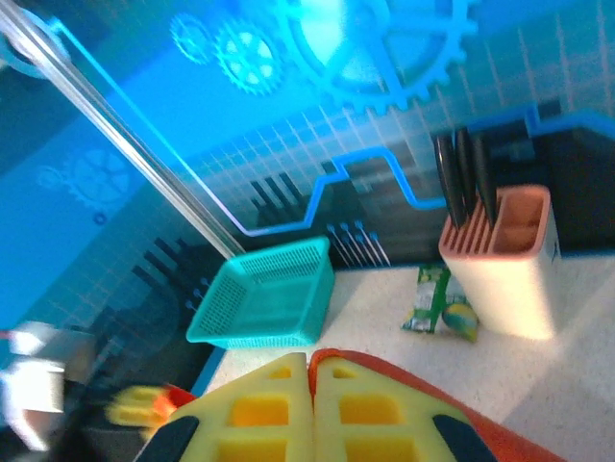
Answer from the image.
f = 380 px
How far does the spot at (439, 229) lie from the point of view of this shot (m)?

0.731 m

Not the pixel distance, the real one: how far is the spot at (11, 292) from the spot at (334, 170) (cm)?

63.3 cm

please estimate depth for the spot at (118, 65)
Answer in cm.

73.5 cm

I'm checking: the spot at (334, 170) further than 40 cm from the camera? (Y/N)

Y

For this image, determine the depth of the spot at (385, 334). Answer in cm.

73.0 cm

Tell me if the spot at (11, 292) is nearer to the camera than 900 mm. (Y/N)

Y

